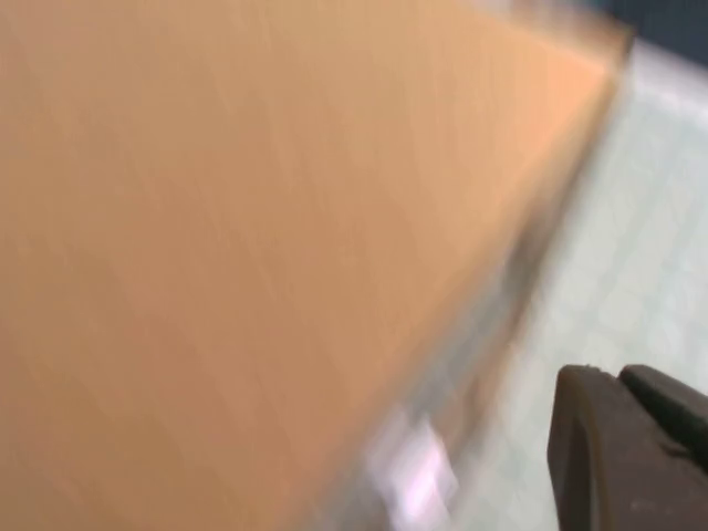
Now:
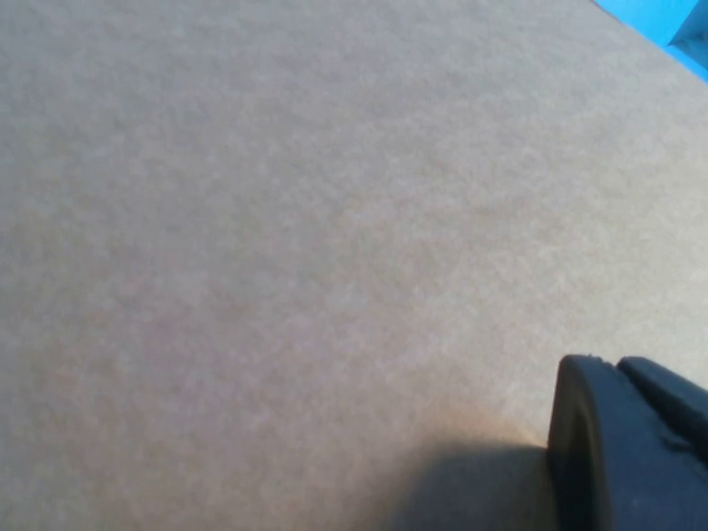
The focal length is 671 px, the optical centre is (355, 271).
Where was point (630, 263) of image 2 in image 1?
[374, 217]
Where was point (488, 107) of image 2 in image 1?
[265, 129]
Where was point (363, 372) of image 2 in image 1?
[166, 363]
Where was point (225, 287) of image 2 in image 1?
[71, 339]
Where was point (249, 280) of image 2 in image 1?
[86, 329]
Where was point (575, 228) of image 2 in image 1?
[332, 205]
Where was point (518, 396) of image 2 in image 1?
[275, 344]
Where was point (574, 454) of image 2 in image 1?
on the gripper
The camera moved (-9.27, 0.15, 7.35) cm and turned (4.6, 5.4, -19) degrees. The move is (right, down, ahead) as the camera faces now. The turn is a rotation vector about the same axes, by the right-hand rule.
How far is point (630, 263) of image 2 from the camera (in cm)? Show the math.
In image 1: (374, 217)
Lens distortion: small
With the camera's turn undone = (374, 217) rotated by (-4.6, -5.4, 19) degrees = (320, 269)
Shift in x = 320 - 630 = -310 px
Pixels from centre = 320 - 355 = -35 px
Depth = (focal length * move right - pixels from centre * move ahead) / shift = (671 * (-9.27) - (-35) * 7.35) / (-310) = (-6220.17 - (-257.25)) / (-310) = -5962.92 / (-310) = 19.2 cm
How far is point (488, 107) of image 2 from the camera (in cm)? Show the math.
In image 1: (265, 129)
Lens distortion: small
With the camera's turn undone = (265, 129) rotated by (-4.6, -5.4, 19) degrees = (245, 150)
Shift in x = 245 - 488 = -243 px
Pixels from centre = 245 - 355 = -110 px
Depth = (focal length * move right - pixels from centre * move ahead) / shift = (671 * (-9.27) - (-110) * 7.35) / (-243) = (-6220.17 - (-808.5)) / (-243) = -5411.67 / (-243) = 22.3 cm
